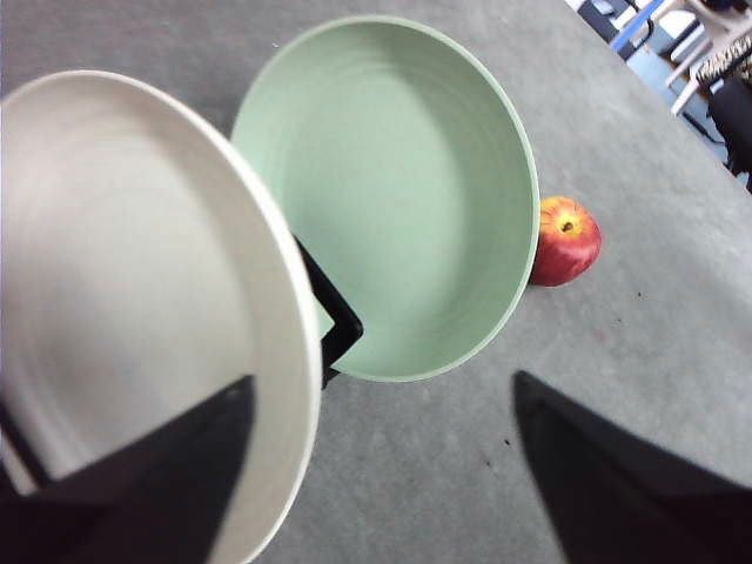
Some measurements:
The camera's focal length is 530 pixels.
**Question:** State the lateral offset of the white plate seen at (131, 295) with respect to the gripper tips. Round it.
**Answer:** left 11 cm

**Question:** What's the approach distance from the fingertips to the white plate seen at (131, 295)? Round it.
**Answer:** 11 cm

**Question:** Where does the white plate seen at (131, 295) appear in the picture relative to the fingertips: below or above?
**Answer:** above

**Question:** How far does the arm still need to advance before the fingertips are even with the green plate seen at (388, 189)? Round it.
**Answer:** 20 cm

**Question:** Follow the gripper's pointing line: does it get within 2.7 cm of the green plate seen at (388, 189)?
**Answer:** yes

